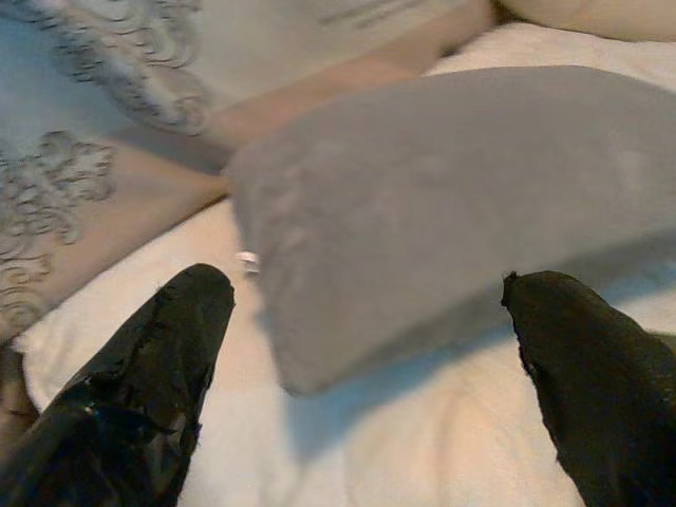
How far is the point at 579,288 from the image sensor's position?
8.3 cm

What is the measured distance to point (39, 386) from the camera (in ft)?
1.118

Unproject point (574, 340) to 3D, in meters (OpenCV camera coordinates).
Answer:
(0.043, 0.015, 0.077)

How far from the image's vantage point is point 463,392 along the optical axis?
29.4cm

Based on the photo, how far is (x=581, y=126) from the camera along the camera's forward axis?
0.968 ft

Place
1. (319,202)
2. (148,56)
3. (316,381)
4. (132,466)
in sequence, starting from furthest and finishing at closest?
(148,56), (319,202), (316,381), (132,466)

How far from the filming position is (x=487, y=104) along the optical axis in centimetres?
31.1

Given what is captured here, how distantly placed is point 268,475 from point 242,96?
34.9cm

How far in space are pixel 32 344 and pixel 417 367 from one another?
309 mm

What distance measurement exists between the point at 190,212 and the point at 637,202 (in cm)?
37.5

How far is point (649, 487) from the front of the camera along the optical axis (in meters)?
0.060

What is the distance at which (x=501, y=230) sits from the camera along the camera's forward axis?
257mm

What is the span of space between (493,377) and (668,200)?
16.3 centimetres

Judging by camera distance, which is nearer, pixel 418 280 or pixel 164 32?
pixel 418 280

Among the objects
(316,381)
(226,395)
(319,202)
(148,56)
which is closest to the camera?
(316,381)

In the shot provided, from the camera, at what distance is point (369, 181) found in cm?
26.4

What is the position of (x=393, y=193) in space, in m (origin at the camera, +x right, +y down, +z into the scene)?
(0.035, -0.035, 0.256)

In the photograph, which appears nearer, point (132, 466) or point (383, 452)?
point (132, 466)

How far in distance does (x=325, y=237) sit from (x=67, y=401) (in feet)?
0.671

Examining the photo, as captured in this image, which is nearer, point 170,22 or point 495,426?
point 495,426

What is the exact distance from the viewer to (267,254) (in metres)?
0.278

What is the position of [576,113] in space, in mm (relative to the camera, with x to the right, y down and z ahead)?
(171, -99, 303)

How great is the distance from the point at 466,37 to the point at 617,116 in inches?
21.01
